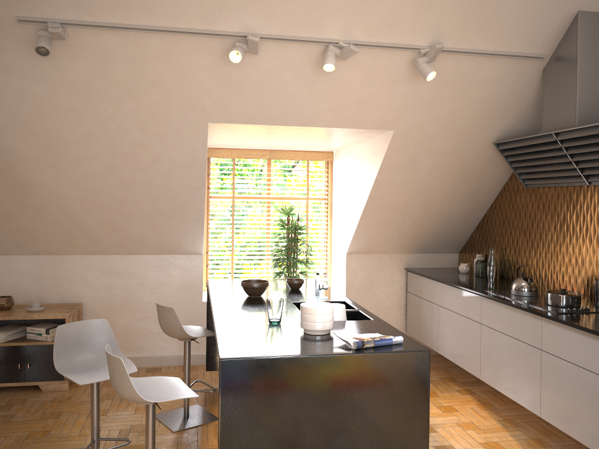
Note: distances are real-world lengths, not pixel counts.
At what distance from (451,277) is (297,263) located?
1.66m

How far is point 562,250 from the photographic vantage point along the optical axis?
14.0 ft

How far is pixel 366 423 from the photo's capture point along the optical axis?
260cm

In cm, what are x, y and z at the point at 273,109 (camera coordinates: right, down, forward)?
(-19, -85, 401)

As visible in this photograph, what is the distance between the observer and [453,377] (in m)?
5.15

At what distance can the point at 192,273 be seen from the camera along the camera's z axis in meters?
5.40

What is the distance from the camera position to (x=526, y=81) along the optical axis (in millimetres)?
4055

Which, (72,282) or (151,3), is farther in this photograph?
(72,282)

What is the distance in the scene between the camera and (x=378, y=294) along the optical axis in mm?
5771

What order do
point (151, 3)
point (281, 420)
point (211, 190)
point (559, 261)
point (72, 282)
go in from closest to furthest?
1. point (281, 420)
2. point (151, 3)
3. point (559, 261)
4. point (72, 282)
5. point (211, 190)

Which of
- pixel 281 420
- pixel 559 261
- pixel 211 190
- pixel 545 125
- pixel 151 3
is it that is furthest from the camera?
pixel 211 190

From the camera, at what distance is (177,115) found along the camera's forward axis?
396 centimetres

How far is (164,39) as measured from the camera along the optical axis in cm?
344

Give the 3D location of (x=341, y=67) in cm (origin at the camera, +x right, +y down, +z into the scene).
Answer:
(29, -109, 377)

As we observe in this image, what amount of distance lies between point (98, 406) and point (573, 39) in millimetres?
3825

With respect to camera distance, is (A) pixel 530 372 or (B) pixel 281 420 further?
(A) pixel 530 372

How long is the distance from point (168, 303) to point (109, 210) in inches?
45.6

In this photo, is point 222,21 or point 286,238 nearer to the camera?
point 222,21

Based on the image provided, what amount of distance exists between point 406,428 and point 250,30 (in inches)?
98.1

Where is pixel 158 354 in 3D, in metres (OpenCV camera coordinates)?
(-1.37, 1.26, 5.37)

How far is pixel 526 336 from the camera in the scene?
146 inches

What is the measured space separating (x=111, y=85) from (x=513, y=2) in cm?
272

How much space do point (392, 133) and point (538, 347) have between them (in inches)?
74.3
